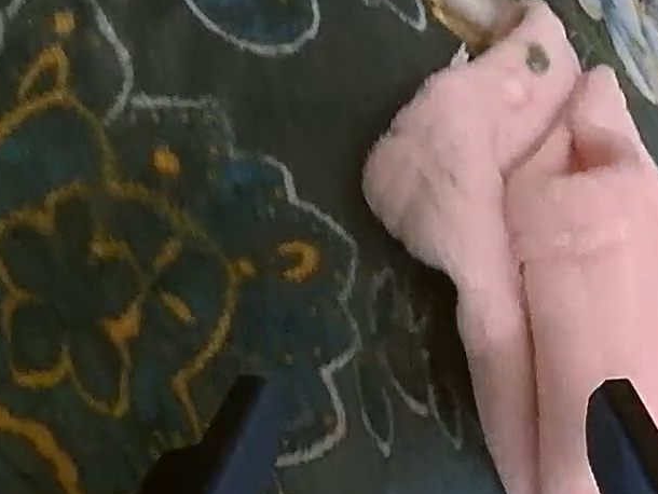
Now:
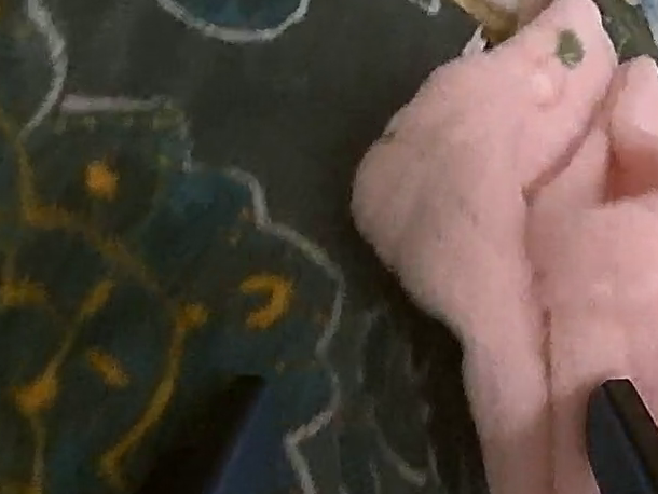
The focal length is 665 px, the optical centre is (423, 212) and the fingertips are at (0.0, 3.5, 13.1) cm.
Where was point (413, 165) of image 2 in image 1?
[413, 154]
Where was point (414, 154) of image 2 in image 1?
[413, 146]
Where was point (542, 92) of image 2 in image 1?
[514, 96]
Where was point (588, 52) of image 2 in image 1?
[553, 62]
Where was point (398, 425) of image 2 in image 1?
[404, 365]
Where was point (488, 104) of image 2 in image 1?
[470, 105]
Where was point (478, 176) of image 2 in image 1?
[464, 162]
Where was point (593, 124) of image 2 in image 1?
[558, 121]
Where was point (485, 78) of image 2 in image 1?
[468, 84]
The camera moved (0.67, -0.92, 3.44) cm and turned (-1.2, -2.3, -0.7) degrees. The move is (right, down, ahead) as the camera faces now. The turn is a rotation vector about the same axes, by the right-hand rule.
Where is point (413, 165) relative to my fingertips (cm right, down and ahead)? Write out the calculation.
In image 1: (413, 154)
Lens distortion: small
With the camera's turn undone = (413, 154) rotated by (1.2, 2.3, 0.7) degrees = (441, 140)
Disparity in x = 441 - 413 = 28 px
Pixels from centre = 441 - 423 = 18 px
Depth = (focal length × move right - pixels from centre × move ahead) / disparity = (665 × 0.67 - 18 × 3.44) / 28 = (445.55 - 61.92) / 28 = 383.63 / 28 = 13.7 cm
Right of the camera = (x - centre x) × depth / focal length = (413 - 423) × 13.7 / 665 = -0.2 cm
Down from the camera = (y - centre y) × depth / focal length = (165 - 212) × 13.7 / 665 = -1.0 cm
Offset = (right, down, depth) - fingertips = (-0.2, -1.0, 13.7) - (0.0, 3.5, 13.1) = (-0.2, -4.5, 0.6) cm
Is that point where the fingertips would close? no
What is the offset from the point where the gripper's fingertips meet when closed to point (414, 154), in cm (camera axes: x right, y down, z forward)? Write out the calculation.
In image 1: (413, 146)
Lens distortion: small
With the camera's turn undone = (413, 146) rotated by (1.2, 2.3, 0.7) degrees = (441, 132)
Disparity in x = 441 - 414 = 27 px
Pixels from centre = 441 - 423 = 18 px
Depth = (focal length × move right - pixels from centre × move ahead) / disparity = (665 × 0.67 - 18 × 3.44) / 27 = (445.55 - 61.92) / 27 = 383.63 / 27 = 14.2 cm
Right of the camera = (x - centre x) × depth / focal length = (414 - 423) × 14.2 / 665 = -0.2 cm
Down from the camera = (y - centre y) × depth / focal length = (154 - 212) × 14.2 / 665 = -1.2 cm
Offset = (right, down, depth) - fingertips = (-0.2, -1.2, 14.2) - (0.0, 3.5, 13.1) = (-0.2, -4.7, 1.1) cm
Is that point where the fingertips would close? no
